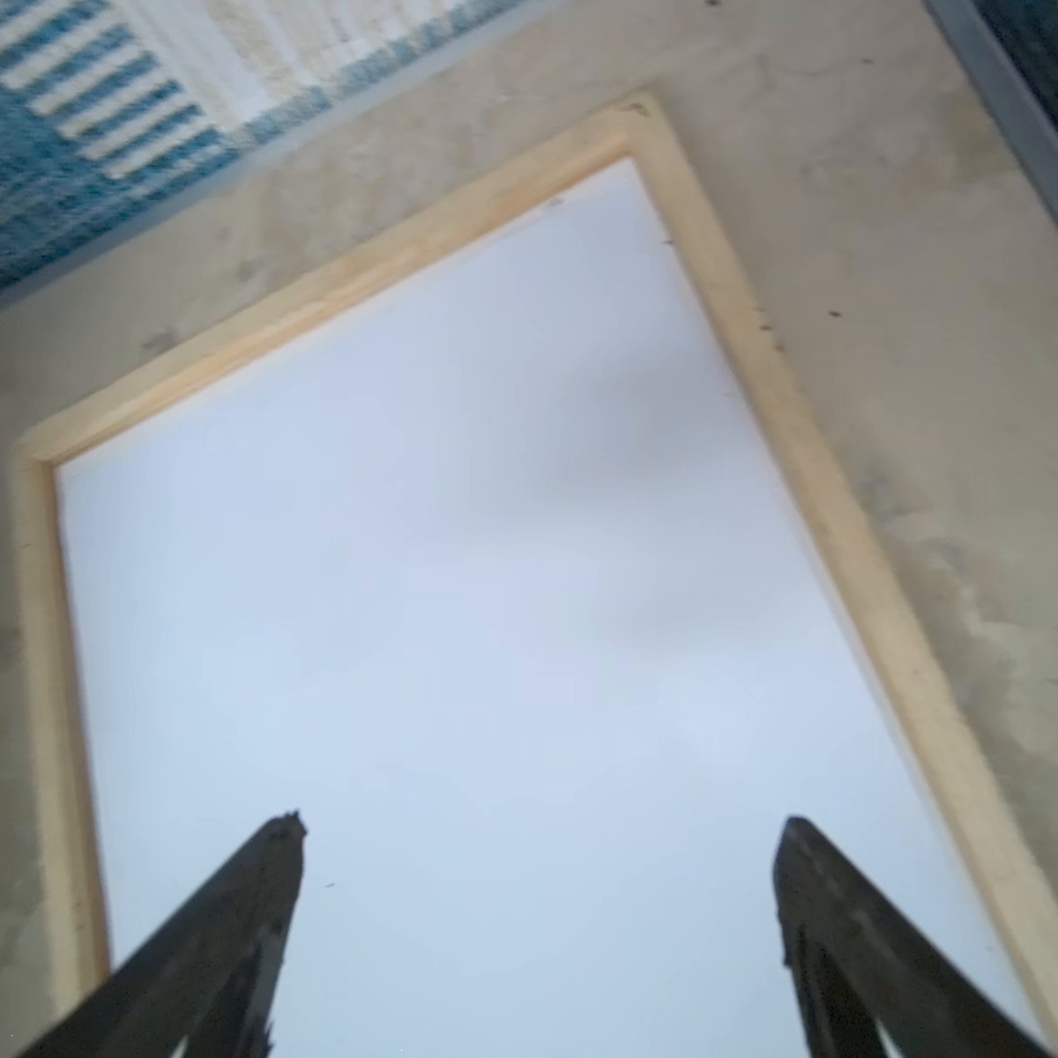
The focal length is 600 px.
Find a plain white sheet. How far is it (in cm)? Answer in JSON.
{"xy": [454, 604], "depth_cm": 23.7}
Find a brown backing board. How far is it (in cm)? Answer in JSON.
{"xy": [630, 130], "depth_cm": 25.8}
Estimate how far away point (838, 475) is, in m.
0.210
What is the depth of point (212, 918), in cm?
7.2
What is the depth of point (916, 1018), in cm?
6.1
